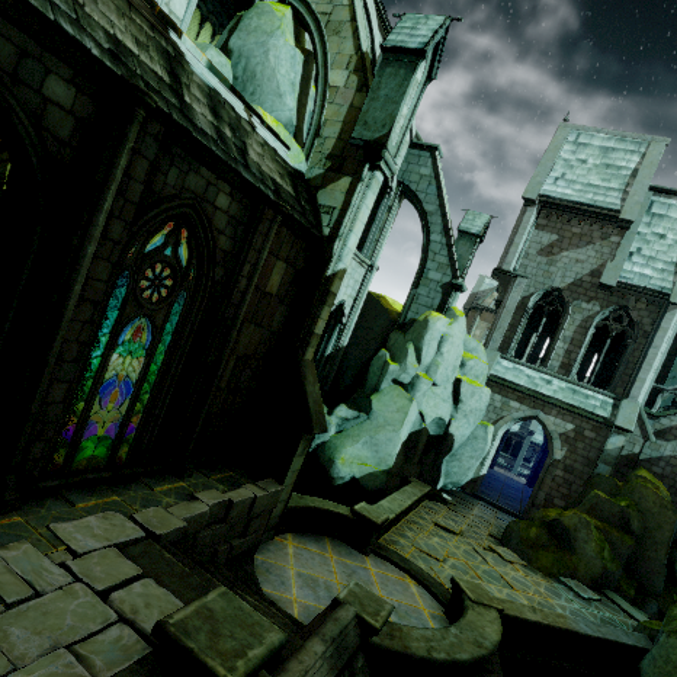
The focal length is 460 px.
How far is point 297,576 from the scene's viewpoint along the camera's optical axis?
10.2 metres

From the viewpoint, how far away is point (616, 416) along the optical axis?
22.4 metres

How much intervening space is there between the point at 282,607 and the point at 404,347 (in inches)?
519

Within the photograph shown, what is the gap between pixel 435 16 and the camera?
11247mm

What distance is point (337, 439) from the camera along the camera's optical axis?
19729 millimetres

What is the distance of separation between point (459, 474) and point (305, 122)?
16722 mm

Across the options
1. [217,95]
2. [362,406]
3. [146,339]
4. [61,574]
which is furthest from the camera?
[362,406]

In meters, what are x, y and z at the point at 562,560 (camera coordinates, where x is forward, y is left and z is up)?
(17.16, -8.29, -8.25)

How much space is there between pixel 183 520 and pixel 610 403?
22211 millimetres

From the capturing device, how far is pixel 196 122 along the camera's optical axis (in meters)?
7.26

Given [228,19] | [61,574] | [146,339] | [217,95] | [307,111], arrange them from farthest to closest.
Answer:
[228,19], [307,111], [146,339], [217,95], [61,574]

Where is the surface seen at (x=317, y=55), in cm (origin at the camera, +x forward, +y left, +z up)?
(1221, 56, 719)

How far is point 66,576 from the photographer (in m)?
5.27

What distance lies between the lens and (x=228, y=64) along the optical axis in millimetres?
11719

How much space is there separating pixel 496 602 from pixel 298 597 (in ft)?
15.8

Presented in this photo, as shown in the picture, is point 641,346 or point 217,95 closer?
point 217,95

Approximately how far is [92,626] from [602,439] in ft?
77.8

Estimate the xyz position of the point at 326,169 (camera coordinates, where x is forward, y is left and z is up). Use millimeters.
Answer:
(11503, 318, 4088)

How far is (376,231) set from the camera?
77.3 feet

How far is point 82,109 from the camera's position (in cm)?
557

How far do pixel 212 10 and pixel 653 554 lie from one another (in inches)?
1334

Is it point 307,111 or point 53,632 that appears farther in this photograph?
point 307,111

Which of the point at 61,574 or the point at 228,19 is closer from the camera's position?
the point at 61,574
